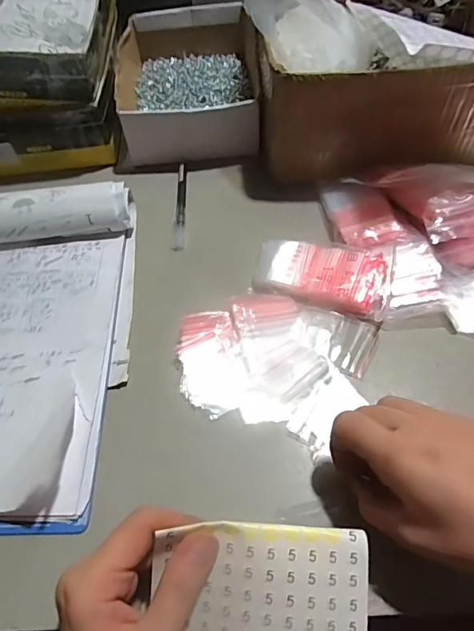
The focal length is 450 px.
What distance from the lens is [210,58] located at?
0.670 m

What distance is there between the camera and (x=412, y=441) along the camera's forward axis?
9.93 inches

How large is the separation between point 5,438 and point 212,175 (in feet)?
1.166

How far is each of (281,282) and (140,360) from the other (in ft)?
0.473

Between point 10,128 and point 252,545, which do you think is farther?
point 10,128

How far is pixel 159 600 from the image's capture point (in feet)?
0.764

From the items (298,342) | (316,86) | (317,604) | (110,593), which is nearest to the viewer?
(110,593)

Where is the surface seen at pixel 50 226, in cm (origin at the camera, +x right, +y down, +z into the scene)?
(-18.7, -8.9, 44.7)

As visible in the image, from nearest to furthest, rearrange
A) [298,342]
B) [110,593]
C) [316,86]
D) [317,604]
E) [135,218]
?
[110,593], [317,604], [298,342], [316,86], [135,218]

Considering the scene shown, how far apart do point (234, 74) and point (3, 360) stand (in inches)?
19.15

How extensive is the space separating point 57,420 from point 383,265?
12.04 inches

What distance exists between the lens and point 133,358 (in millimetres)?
391

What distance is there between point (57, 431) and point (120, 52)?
0.497 m

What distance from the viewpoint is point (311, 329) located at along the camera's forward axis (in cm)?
38.9

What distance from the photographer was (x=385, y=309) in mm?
394

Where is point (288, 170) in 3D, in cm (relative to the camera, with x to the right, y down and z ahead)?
(5.6, -16.0, 50.2)

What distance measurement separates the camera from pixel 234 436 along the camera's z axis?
0.346 meters

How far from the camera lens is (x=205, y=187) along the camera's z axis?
1.706ft

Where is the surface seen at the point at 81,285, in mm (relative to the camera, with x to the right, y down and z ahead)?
(-150, -29, 430)

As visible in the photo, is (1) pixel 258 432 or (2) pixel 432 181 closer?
(1) pixel 258 432

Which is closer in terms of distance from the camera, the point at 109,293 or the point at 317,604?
the point at 317,604

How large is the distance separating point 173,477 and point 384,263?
0.255m

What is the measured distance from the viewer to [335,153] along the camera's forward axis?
486 mm
